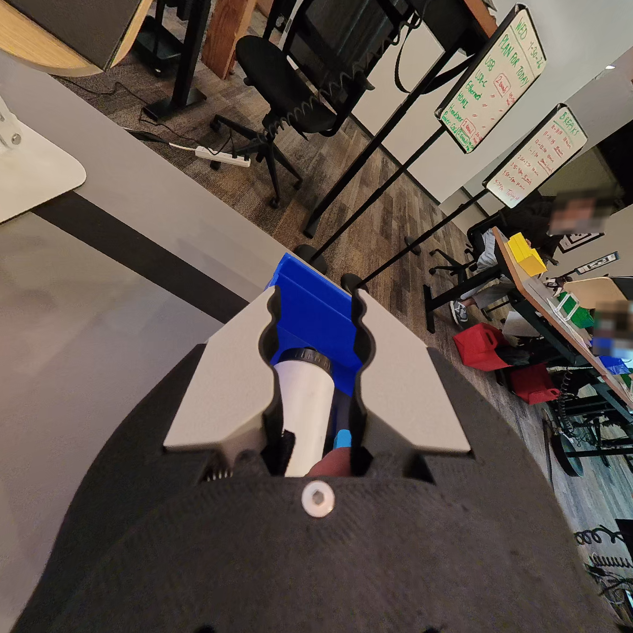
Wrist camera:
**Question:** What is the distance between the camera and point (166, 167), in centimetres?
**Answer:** about 37.1cm

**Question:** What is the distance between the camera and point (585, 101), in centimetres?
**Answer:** about 443.2cm

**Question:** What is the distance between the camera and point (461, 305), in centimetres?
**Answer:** about 259.8cm

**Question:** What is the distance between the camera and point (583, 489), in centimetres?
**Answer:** about 259.3cm

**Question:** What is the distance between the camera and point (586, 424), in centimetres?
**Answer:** about 301.4cm

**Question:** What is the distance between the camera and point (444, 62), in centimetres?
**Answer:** about 121.7cm

